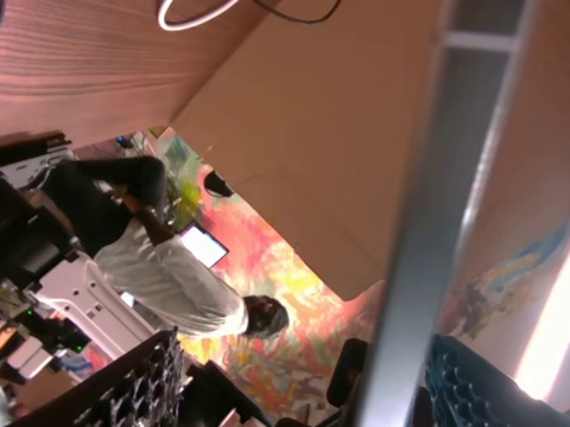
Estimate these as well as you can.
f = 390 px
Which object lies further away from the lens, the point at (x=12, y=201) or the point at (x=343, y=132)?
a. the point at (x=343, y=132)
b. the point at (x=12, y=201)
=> a
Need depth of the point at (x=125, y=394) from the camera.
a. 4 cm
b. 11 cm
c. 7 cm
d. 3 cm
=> c
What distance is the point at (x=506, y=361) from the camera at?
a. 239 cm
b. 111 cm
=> a
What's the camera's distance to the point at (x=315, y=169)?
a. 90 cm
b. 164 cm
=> a
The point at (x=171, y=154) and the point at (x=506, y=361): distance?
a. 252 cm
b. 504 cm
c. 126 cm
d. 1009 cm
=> a
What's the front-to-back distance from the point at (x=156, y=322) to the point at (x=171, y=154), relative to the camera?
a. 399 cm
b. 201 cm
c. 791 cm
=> b
